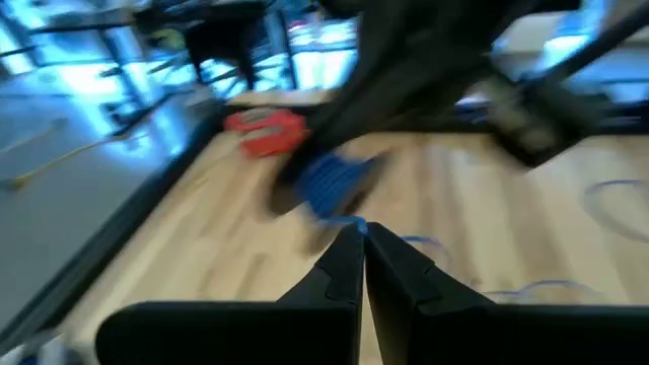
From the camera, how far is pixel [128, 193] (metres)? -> 1.95m
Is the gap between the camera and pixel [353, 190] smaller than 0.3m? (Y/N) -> Y
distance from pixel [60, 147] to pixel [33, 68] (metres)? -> 1.77m
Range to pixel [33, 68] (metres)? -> 3.49m
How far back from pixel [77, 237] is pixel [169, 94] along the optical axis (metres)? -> 1.38m
